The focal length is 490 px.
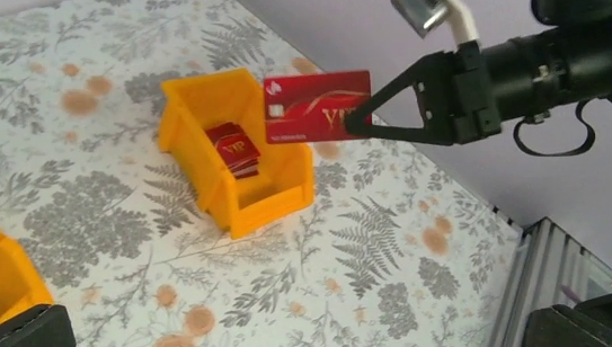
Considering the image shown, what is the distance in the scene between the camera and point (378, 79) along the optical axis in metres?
0.851

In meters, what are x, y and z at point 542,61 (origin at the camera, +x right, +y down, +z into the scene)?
(0.161, -0.076, 0.332)

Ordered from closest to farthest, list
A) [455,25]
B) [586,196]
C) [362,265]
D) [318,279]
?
[455,25] < [318,279] < [362,265] < [586,196]

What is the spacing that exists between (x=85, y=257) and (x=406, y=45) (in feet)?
1.913

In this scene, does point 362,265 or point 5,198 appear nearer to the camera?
point 5,198

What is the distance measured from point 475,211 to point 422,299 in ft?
0.714

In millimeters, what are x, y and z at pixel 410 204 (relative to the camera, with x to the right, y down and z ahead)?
(149, 44, 700)

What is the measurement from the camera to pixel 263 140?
23.67 inches

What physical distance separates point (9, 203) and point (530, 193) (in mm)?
745

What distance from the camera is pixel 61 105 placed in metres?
0.537

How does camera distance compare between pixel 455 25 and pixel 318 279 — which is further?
pixel 318 279

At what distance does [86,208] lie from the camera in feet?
1.566

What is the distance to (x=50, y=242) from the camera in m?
0.442

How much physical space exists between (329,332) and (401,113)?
0.427 meters

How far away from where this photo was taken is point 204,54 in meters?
0.701

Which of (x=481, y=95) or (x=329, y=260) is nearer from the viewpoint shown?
(x=481, y=95)

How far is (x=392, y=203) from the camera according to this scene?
0.685 m

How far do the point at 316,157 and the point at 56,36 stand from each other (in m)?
0.367

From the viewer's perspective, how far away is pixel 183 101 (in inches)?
20.13

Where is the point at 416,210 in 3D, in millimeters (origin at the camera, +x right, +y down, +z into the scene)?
(156, 51, 698)

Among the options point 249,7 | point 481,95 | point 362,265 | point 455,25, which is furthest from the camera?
point 249,7

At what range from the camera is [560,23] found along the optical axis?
32.4 cm

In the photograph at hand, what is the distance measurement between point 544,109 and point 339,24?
542 millimetres
